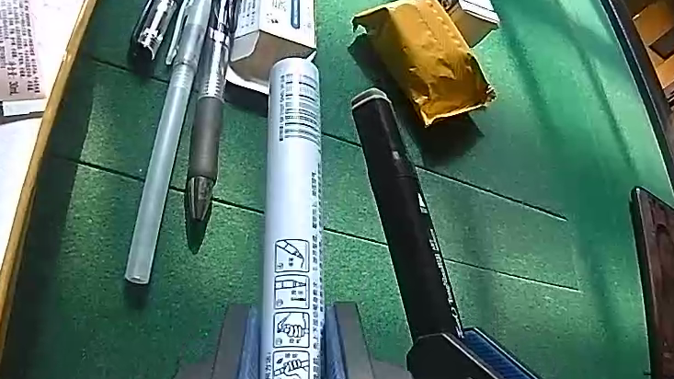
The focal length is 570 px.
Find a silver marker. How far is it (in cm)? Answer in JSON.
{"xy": [291, 213], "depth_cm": 13.7}
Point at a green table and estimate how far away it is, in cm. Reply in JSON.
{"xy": [501, 158], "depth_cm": 32.5}
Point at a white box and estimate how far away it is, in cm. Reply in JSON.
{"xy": [276, 2], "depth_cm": 26.6}
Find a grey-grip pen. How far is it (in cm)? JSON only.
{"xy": [211, 103], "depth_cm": 23.0}
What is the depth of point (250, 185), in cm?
23.3
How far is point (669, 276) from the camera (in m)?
0.349
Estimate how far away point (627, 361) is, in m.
0.299
